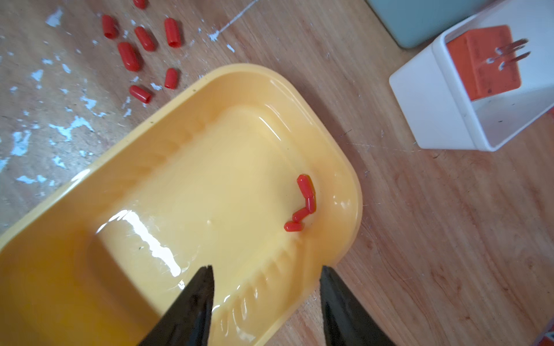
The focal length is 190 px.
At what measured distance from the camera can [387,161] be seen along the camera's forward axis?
0.24 metres

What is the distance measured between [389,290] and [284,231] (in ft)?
0.49

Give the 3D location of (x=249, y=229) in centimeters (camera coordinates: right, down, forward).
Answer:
(-2.3, 5.9, 20.5)

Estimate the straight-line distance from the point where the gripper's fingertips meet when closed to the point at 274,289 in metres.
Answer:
0.10

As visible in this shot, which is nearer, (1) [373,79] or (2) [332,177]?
(2) [332,177]

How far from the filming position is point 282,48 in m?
0.22

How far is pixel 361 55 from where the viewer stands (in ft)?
0.78

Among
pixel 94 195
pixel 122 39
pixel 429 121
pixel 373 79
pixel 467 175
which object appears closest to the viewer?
pixel 94 195

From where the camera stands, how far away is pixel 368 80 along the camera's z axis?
238mm

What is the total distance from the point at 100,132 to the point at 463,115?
13.45 inches

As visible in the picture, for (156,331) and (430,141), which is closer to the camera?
(156,331)

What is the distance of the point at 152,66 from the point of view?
0.640 feet

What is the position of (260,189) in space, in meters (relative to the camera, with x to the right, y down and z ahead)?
(-0.011, 0.020, 0.209)

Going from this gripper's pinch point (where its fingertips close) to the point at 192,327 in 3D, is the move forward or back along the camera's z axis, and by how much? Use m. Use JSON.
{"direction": "back", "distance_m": 0.024}

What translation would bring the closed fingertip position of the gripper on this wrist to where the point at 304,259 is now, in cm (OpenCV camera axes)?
(3.1, 2.9, 8.7)

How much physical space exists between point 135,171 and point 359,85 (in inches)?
9.94

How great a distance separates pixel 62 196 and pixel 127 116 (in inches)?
3.51

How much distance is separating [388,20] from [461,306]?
13.83 inches

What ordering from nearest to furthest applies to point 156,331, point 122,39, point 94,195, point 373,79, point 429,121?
point 156,331 < point 94,195 < point 122,39 < point 429,121 < point 373,79

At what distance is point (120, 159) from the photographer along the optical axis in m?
0.14

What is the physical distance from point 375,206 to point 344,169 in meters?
0.10

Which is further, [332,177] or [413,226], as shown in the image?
[413,226]

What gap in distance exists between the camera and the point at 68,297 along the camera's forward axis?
157mm

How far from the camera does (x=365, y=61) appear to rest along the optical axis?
0.24m

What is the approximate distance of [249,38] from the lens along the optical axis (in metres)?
0.21

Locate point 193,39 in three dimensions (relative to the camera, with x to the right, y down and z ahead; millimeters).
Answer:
(-81, -127, 203)

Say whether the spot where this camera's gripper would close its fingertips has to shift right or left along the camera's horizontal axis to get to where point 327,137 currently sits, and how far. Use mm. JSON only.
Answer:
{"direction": "right", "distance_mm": 45}
